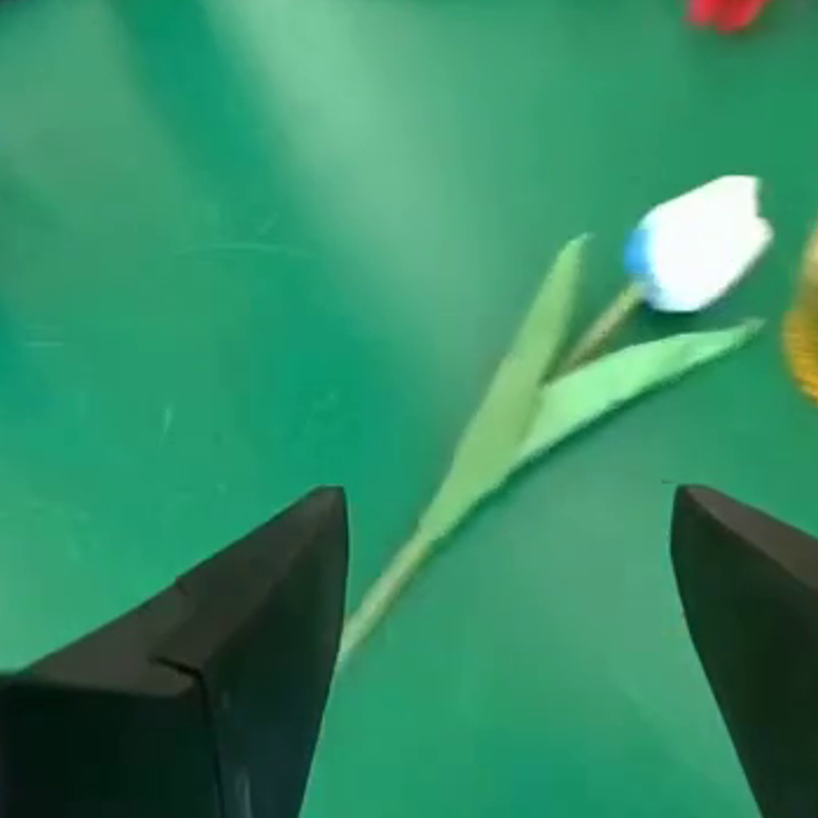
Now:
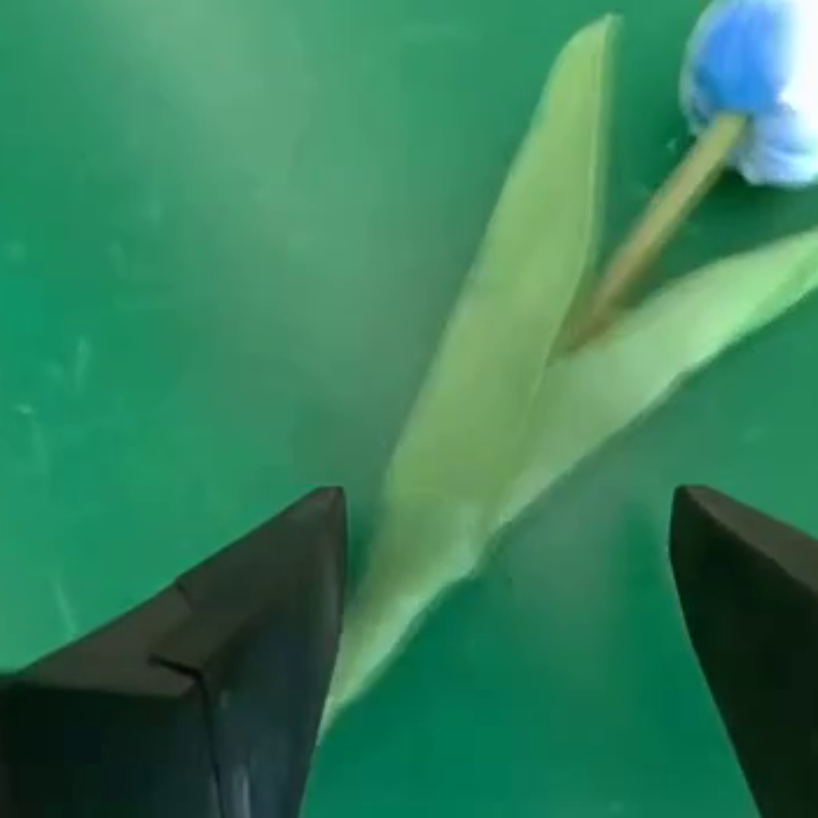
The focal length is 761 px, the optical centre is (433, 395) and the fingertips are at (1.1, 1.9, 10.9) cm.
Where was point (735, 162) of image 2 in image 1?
[645, 299]
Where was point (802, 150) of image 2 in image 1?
[676, 298]
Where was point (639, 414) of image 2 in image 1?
[588, 417]
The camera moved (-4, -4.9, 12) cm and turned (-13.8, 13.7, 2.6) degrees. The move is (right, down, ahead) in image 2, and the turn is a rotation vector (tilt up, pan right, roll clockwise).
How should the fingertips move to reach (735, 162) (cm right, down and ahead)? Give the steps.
Match in image 1: (645, 299)
Lens distortion: small
Without the rotation = (645, 299) rotated by (13.8, -13.7, -2.6) degrees = (455, 104)
Shift in x = 455 − 735 = -280 px
Pixels from centre = 455 − 433 = 22 px
Depth = (focal length × move right − pixels from centre × move ahead) / shift = (761 × (-4) − 22 × 12) / (-280) = (-3044 − 264) / (-280) = -3308 / (-280) = 11.8 cm
Right of the camera = (x − centre x) × depth / focal length = (735 − 433) × 11.8 / 761 = 4.7 cm
Down from the camera = (y − centre y) × depth / focal length = (162 − 395) × 11.8 / 761 = -3.6 cm
From the fingertips = (right, down, depth) − fingertips = (4.7, -3.6, 11.8) − (1.1, 1.9, 10.9) = (3.6, -5.5, 0.9) cm
Between the fingers? no
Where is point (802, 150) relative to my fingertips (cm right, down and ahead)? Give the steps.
Match in image 1: (676, 298)
Lens distortion: small
Without the rotation = (676, 298) rotated by (13.8, -13.7, -2.6) degrees = (486, 103)
Shift in x = 486 − 802 = -316 px
Pixels from centre = 486 − 433 = 53 px
Depth = (focal length × move right − pixels from centre × move ahead) / shift = (761 × (-4) − 53 × 12) / (-316) = (-3044 − 636) / (-316) = -3680 / (-316) = 11.6 cm
Right of the camera = (x − centre x) × depth / focal length = (802 − 433) × 11.6 / 761 = 5.6 cm
Down from the camera = (y − centre y) × depth / focal length = (150 − 395) × 11.6 / 761 = -3.7 cm
From the fingertips = (right, down, depth) − fingertips = (5.6, -3.7, 11.6) − (1.1, 1.9, 10.9) = (4.5, -5.6, 0.7) cm
Between the fingers? no
